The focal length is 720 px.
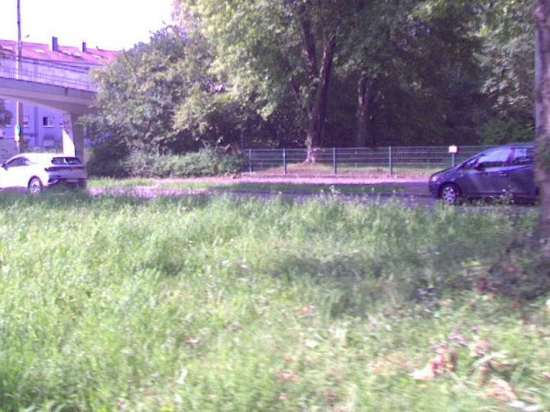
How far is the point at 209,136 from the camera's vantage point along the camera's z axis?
35623mm

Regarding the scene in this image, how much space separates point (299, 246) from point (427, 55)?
26409 mm

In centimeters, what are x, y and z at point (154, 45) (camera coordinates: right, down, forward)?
(-629, -811, 3651)

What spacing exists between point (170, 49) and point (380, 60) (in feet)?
38.5

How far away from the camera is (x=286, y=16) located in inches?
1080

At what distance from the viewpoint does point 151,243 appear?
741 cm

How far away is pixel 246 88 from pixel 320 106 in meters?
3.56

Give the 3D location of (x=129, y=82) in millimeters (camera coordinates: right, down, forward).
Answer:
(-7759, -6391, 37432)

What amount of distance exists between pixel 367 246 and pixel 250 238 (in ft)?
4.20

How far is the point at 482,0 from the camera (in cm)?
2002

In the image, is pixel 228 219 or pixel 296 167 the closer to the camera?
pixel 228 219

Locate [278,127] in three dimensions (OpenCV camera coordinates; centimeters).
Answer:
(15, -386, 3622)

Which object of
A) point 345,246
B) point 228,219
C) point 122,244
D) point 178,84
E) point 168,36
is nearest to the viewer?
point 345,246

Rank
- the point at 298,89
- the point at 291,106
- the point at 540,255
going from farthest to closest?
the point at 298,89, the point at 291,106, the point at 540,255

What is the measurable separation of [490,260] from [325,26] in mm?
26337

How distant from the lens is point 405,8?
26.4 meters

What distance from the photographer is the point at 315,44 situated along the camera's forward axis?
1296 inches

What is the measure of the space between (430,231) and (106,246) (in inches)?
141

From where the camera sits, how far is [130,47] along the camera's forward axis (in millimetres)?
39584

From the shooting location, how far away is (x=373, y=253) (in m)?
6.68

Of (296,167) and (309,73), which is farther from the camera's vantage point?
(296,167)

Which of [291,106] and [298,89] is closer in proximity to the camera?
[291,106]

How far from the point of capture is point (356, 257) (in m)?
6.44
